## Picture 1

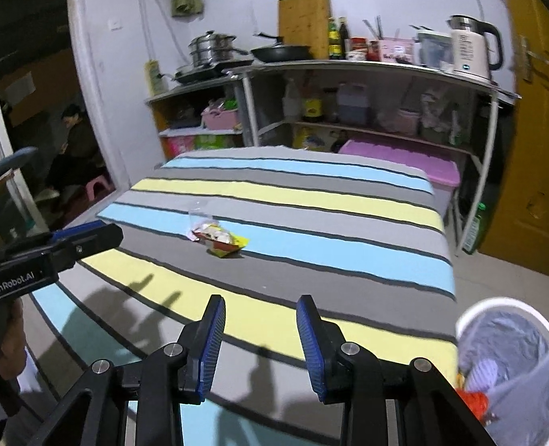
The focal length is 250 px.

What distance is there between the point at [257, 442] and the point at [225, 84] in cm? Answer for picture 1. approximately 119.9 cm
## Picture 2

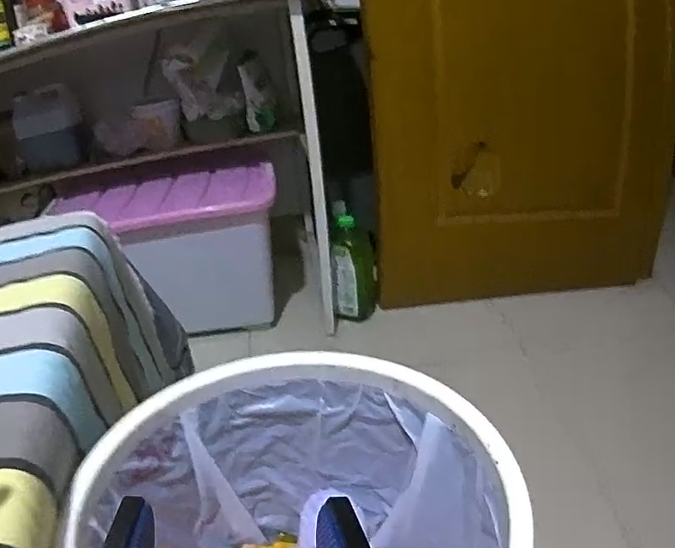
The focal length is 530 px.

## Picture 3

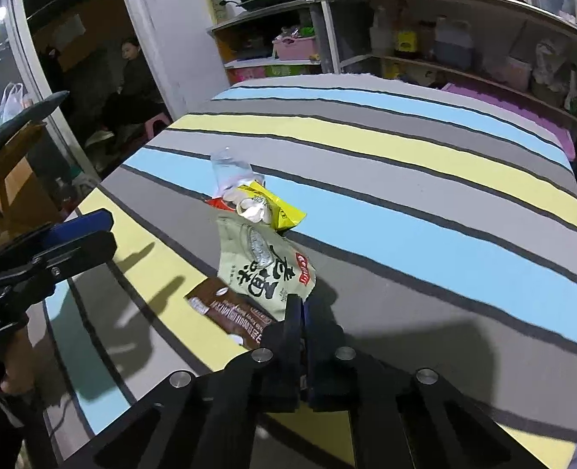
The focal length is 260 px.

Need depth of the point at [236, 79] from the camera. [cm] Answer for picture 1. approximately 93.5 cm
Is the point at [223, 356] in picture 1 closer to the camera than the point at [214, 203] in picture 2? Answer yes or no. yes
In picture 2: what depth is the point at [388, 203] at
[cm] approximately 111.0 cm
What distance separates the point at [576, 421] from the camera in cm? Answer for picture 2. approximately 92.1 cm
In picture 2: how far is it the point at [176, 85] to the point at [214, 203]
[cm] approximately 30.6 cm
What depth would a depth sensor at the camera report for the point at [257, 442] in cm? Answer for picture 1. approximately 11.5 cm
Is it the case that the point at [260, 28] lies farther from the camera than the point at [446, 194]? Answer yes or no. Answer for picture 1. yes
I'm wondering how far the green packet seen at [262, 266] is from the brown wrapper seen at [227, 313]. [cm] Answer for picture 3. approximately 3.4 cm
